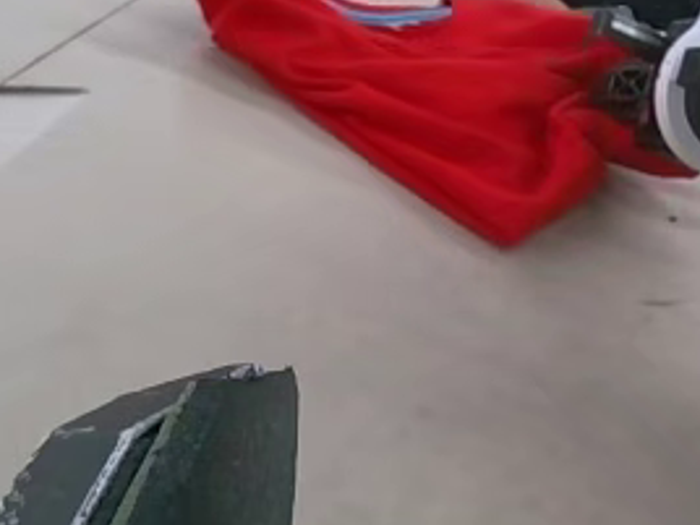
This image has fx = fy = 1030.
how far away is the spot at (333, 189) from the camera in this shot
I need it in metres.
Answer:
~0.414 metres
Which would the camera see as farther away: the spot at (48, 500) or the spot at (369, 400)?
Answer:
the spot at (369, 400)
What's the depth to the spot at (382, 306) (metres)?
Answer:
~0.348 metres
